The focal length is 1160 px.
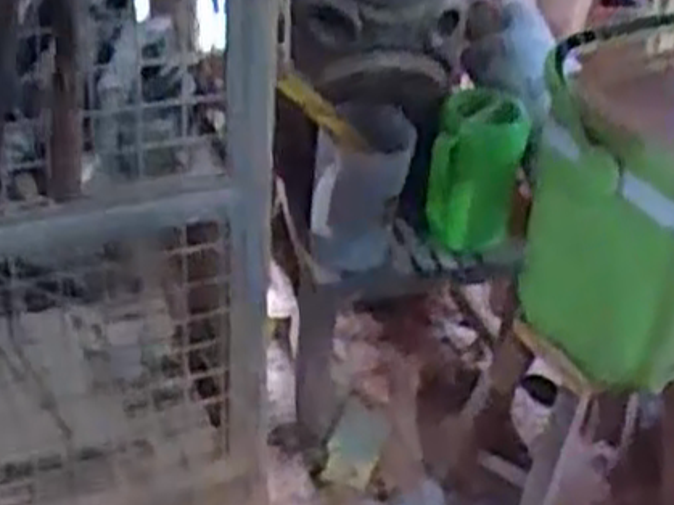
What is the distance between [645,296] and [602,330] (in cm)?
9.6

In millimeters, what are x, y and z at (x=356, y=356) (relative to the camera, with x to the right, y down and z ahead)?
(37, 199, 2218)

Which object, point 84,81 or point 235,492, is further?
point 235,492

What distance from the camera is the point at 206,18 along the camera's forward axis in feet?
5.032

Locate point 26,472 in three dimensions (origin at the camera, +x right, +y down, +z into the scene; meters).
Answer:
(-0.429, 0.304, 1.619)

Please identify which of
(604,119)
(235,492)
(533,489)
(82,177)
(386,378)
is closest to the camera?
(604,119)

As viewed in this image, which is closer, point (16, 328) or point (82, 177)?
point (82, 177)

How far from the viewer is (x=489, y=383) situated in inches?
77.67

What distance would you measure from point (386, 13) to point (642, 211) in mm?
512

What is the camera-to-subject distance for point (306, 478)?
1.899m

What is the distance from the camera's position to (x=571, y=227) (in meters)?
1.413

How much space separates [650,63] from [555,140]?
182mm

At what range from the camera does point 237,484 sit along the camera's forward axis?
184.4 cm

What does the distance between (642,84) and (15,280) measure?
0.860 m

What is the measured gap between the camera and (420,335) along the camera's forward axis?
7.335ft

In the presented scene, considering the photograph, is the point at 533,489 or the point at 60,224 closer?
the point at 60,224

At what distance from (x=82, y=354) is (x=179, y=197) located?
17.61 inches

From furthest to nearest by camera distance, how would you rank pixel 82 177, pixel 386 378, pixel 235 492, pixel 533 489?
pixel 386 378 > pixel 235 492 > pixel 533 489 > pixel 82 177

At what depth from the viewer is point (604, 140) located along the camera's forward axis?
1.286 m

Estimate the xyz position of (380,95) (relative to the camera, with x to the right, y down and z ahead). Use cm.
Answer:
(6.0, -21.5, 159.3)

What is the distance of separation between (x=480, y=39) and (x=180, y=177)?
482 millimetres

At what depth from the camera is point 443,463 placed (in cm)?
191.4

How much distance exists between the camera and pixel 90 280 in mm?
1627
